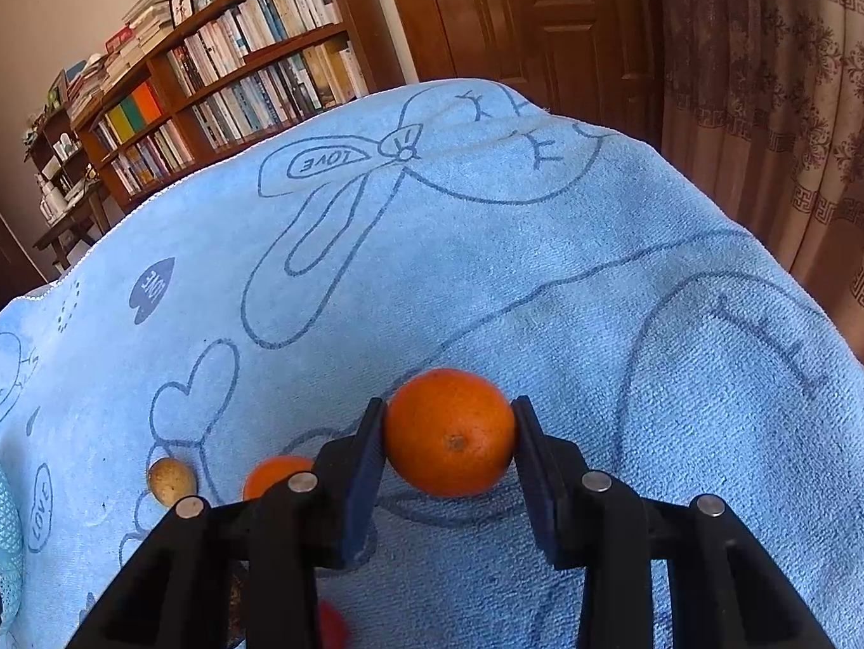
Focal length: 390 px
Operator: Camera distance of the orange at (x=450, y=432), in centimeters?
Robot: Depth: 9.7 centimeters.
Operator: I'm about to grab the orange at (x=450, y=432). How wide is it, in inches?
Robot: I'd say 1.4 inches.
